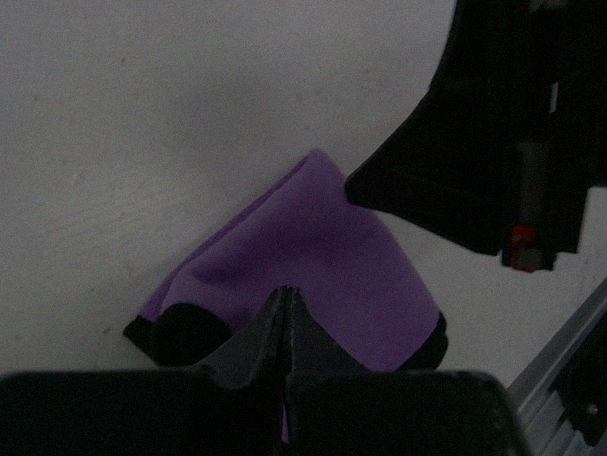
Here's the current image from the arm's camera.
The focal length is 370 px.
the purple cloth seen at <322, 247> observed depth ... 21 cm
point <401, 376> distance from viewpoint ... 3 cm
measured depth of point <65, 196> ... 17 cm
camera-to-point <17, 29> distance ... 17 cm
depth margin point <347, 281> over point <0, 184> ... 5 cm
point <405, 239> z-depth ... 26 cm
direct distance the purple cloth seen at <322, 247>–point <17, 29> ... 18 cm
